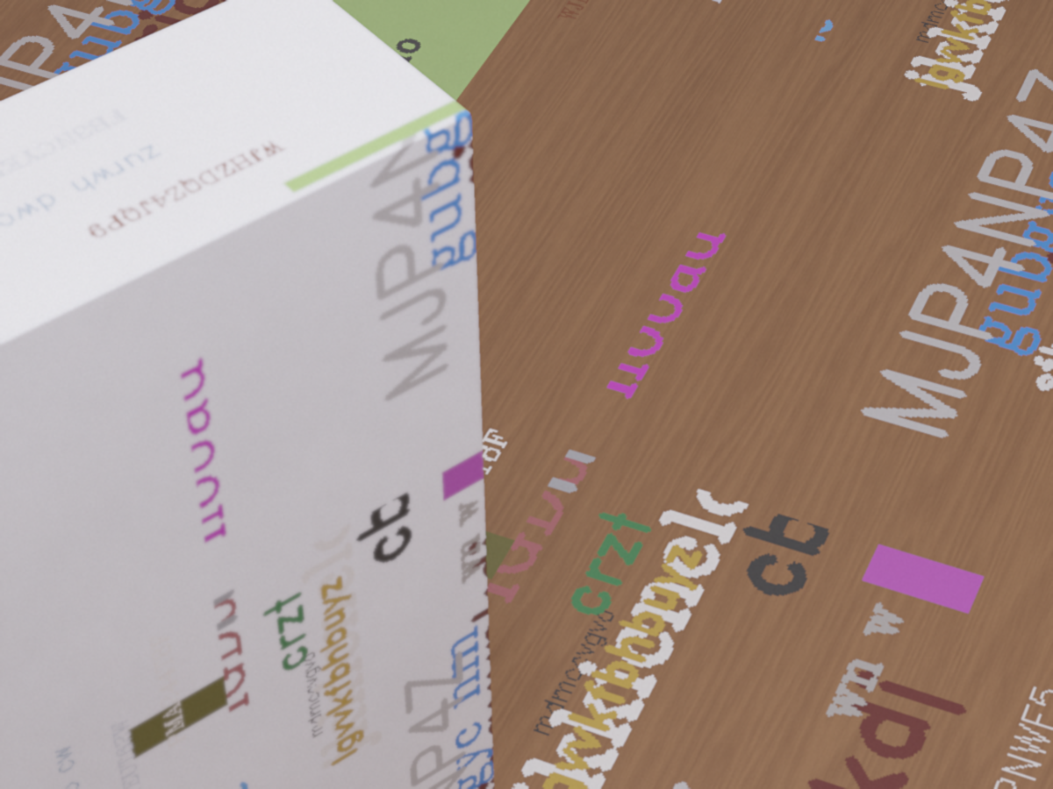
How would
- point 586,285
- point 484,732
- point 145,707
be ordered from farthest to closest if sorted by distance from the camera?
point 586,285 > point 484,732 > point 145,707

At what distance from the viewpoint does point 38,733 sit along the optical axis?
49.3cm

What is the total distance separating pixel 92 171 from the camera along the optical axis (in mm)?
460

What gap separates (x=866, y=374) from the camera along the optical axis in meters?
0.834

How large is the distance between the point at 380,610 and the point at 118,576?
2.94 inches

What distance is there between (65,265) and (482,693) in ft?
0.589

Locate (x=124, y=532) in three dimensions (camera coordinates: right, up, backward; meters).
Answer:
(-0.073, -0.025, -0.476)

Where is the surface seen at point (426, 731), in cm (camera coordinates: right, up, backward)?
(-2.2, -7.4, -57.8)

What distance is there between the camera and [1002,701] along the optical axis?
2.426 feet

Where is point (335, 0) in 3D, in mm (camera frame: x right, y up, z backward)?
(-71, 146, -979)

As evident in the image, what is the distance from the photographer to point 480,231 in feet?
2.905

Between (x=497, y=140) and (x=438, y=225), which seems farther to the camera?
(x=497, y=140)

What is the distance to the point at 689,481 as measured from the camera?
80.2 cm

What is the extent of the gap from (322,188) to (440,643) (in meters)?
0.138

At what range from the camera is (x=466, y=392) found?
517 millimetres

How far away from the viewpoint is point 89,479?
462 mm

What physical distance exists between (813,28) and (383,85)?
0.511 m

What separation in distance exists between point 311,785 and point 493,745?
0.174 meters

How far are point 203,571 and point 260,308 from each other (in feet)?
0.196

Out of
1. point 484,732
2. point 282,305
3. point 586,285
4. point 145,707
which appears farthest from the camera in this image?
point 586,285

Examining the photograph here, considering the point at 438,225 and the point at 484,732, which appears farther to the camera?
the point at 484,732

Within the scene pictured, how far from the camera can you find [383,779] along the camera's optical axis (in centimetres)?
57.8

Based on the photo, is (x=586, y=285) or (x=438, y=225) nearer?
(x=438, y=225)
